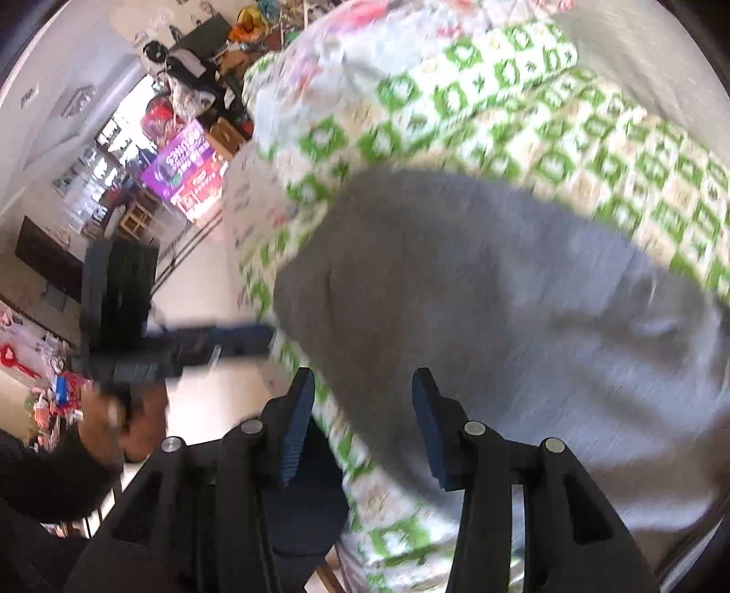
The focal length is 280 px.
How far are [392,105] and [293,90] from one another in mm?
99

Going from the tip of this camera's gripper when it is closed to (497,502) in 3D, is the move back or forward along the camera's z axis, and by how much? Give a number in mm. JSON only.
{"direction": "back", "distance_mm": 84}

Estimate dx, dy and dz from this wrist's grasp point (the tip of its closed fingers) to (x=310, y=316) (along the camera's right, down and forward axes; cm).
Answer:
(-3.7, -2.7, 6.3)

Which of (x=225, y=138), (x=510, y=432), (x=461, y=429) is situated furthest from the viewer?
(x=225, y=138)

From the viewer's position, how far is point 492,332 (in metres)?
0.132

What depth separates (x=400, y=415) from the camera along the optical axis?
145 millimetres

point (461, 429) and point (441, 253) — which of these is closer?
point (461, 429)

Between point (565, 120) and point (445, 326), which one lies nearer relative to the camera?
point (445, 326)

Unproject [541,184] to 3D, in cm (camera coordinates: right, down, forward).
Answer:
(16.1, -10.6, 19.7)

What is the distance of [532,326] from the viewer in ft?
0.409

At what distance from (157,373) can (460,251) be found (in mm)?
187

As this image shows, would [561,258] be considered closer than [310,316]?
Yes

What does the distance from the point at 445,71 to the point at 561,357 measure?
29.0 centimetres

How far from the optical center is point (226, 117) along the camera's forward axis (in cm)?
139.2

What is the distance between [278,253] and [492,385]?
0.801 ft

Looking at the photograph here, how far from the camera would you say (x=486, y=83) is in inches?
8.83

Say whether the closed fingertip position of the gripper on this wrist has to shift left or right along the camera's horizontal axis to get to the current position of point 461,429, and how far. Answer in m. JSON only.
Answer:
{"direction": "right", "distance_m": 0.028}

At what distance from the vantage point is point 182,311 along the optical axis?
4.547 feet

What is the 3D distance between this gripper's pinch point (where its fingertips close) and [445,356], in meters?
0.044

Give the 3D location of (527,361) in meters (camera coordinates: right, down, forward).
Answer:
(0.082, 0.029, 0.120)

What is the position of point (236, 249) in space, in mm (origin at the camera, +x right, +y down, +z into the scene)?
(-202, -86, 417)

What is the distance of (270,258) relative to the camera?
0.293 metres

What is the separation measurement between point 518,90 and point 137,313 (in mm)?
442

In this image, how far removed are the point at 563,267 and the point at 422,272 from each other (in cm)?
8.5

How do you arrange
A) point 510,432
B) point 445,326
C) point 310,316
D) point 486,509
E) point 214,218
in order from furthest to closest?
point 214,218 → point 310,316 → point 445,326 → point 510,432 → point 486,509

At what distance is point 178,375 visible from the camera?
131 millimetres

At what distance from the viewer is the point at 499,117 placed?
0.238m
